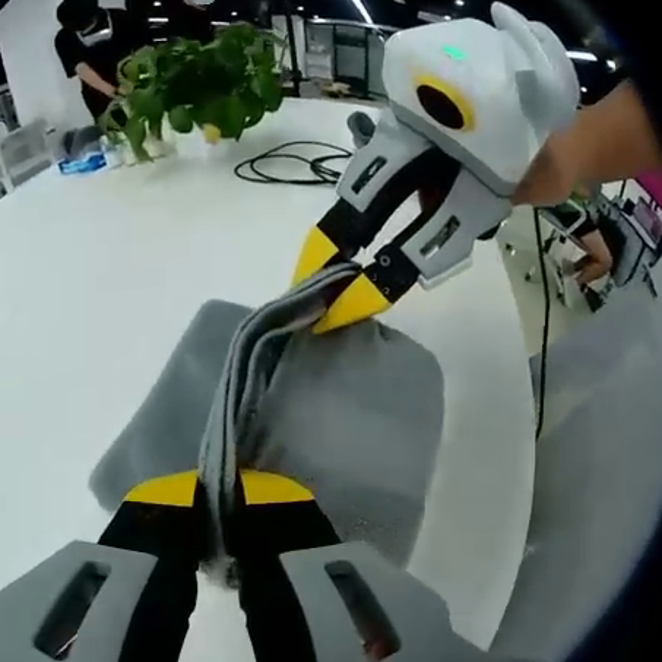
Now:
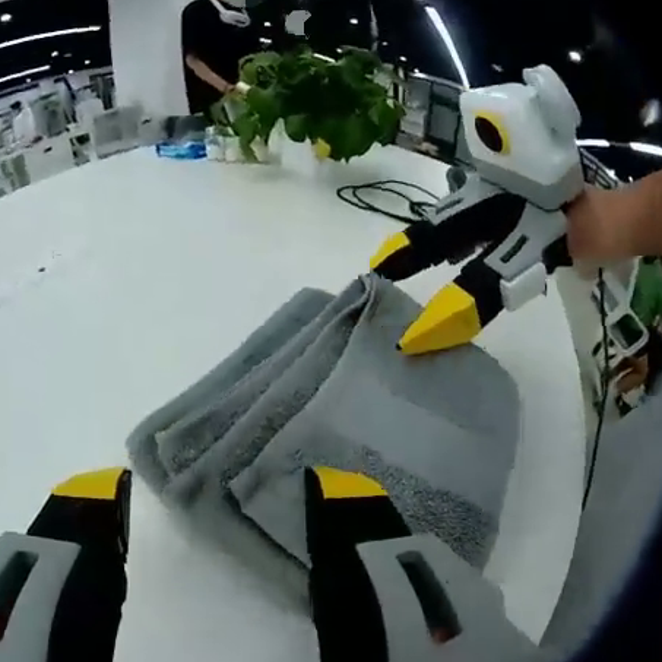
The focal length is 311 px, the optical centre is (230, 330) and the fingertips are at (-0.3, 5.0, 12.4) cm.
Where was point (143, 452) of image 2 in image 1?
[100, 486]
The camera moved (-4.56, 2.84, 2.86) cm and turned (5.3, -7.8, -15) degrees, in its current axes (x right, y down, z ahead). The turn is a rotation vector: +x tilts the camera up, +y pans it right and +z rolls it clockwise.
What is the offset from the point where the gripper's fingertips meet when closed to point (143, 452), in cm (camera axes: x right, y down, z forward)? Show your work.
Same point in image 1: (100, 486)
Lens distortion: too large to triangulate
Estimated depth ≈ 15.2 cm
Right of the camera ≈ -4.6 cm
Down from the camera ≈ 6.5 cm
From the fingertips = (right, down, depth) - fingertips = (-4.6, 6.5, 15.2) - (-0.3, 5.0, 12.4) = (-4.3, 1.5, 2.8) cm
Between the fingers? no
